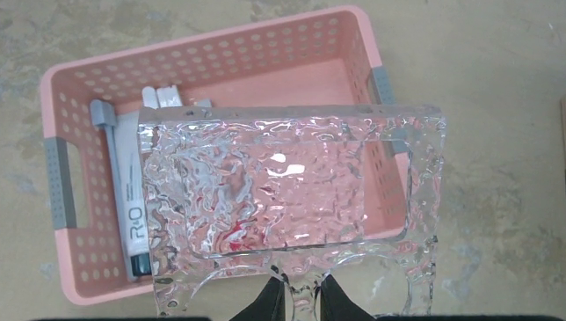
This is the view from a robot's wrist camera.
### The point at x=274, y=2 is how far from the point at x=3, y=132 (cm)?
My estimate is 33.0 centimeters.

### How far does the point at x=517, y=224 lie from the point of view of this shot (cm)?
About 37.5 centimeters from the camera.

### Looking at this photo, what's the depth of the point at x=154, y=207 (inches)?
The point at x=154, y=207 sits about 4.6 inches away.

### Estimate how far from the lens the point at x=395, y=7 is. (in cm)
The point at x=395, y=7 sits about 44.0 centimeters away.

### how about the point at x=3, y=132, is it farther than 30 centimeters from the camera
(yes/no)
Yes

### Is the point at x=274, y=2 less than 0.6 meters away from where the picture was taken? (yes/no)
Yes

